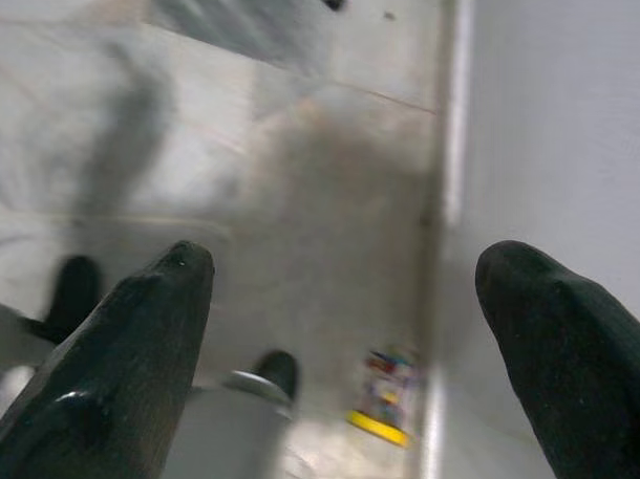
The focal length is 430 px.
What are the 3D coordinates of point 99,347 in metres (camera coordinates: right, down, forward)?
(-0.031, 0.015, 0.060)

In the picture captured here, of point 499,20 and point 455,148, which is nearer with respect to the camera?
point 499,20

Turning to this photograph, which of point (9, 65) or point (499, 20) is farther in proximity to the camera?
point (9, 65)

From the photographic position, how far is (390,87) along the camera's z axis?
68.7 centimetres

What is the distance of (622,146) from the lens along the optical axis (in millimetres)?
296

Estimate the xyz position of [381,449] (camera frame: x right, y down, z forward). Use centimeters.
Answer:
(8.9, 30.5, 62.2)

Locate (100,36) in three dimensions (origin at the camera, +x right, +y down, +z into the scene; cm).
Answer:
(-34.7, -32.1, 66.9)

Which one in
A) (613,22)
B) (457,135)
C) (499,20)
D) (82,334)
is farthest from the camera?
(457,135)

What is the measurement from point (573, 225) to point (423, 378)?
353mm

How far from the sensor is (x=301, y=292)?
0.641 m

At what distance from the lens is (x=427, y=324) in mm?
640

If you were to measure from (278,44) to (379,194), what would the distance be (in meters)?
0.290

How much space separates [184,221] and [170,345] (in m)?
0.603

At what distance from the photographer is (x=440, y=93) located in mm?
673

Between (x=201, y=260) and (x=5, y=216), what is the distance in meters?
0.692

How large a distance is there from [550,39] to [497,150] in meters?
0.129

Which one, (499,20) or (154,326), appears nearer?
(154,326)

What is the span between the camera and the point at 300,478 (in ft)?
2.017

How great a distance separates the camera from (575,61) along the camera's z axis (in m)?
0.352

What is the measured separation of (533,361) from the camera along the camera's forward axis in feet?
0.257

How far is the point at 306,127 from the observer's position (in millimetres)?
672

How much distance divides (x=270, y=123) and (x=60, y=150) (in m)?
0.320

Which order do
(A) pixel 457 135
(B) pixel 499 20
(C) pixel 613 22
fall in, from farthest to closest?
(A) pixel 457 135 → (B) pixel 499 20 → (C) pixel 613 22
